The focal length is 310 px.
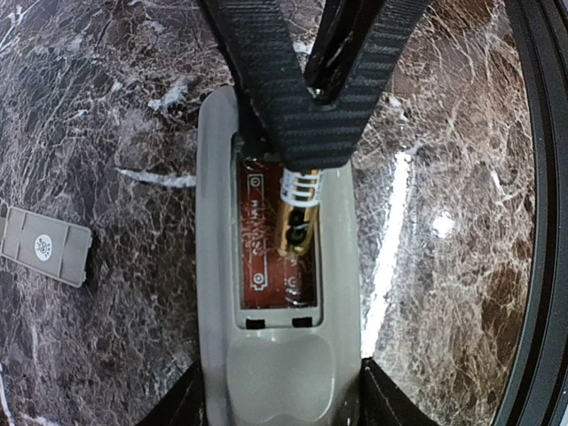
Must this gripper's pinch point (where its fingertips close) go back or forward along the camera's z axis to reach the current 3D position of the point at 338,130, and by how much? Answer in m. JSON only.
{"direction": "back", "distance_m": 0.032}

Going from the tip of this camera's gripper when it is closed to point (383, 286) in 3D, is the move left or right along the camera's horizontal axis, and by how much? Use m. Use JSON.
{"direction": "right", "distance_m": 0.035}

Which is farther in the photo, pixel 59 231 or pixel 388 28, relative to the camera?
pixel 59 231

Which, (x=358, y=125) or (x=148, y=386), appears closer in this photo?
(x=358, y=125)

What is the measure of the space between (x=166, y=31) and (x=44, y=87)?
72 mm

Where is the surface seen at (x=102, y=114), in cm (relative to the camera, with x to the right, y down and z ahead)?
(-7.6, -4.3, 11.4)

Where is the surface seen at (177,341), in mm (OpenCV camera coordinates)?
(-35, 45, 98)

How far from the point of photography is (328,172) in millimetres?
87

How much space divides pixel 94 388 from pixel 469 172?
0.177 meters

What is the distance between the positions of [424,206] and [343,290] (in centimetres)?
5.1

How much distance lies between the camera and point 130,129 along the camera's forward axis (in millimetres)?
112

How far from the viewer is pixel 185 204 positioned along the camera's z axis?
106 mm

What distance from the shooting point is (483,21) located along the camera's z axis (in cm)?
12.4

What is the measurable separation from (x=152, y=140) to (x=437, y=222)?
0.115 m

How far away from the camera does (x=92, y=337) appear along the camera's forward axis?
0.097 meters

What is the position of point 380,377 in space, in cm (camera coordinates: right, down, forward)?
(3.0, 4.7, 7.5)

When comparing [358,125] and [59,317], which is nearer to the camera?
[358,125]

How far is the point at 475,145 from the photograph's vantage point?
110 mm

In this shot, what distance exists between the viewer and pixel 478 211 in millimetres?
105

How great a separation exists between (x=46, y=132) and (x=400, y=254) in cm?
16.4

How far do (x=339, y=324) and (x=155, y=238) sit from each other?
0.228 ft

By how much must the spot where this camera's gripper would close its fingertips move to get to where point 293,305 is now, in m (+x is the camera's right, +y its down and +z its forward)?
(0.002, -0.028, -0.009)

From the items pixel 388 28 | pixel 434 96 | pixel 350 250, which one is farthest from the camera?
pixel 434 96

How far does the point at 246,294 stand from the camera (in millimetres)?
83

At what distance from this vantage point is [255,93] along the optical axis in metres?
0.053

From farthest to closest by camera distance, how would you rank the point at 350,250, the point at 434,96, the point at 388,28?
1. the point at 434,96
2. the point at 350,250
3. the point at 388,28

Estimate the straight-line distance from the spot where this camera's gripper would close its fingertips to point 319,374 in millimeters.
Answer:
22
